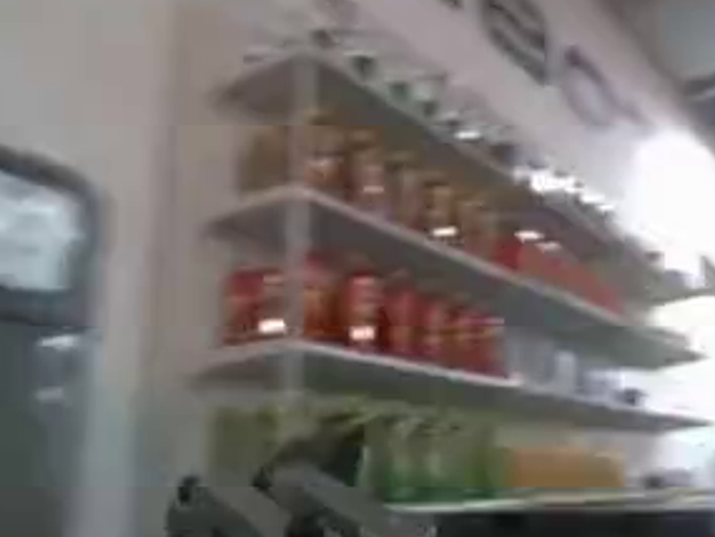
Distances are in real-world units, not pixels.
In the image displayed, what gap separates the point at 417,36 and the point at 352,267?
1125mm

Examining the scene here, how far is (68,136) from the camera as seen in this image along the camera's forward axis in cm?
166.7

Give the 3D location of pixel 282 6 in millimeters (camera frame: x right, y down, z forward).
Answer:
(-177, -645, 2090)

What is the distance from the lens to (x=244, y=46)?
1947 millimetres

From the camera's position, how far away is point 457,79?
9.523 ft

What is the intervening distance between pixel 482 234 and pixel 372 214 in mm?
527

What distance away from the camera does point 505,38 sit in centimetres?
326.5

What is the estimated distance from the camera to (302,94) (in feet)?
5.601

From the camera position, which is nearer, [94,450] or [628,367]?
[94,450]

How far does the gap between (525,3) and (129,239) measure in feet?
7.823

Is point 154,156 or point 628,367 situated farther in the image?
point 628,367

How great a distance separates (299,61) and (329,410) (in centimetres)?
72.6

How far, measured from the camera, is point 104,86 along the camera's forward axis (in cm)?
175.4

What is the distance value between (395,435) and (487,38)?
1825mm

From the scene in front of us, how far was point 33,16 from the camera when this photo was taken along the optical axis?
166.3cm

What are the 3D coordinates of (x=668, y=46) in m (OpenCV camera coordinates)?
(1.886, -1.355, 4.781)

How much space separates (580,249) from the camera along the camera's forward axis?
300.8 centimetres

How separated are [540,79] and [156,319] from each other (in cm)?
228.0

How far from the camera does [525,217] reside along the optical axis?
2.671 metres

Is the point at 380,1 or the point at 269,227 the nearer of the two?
the point at 269,227

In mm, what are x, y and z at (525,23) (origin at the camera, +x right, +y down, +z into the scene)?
(717, -1044, 3455)
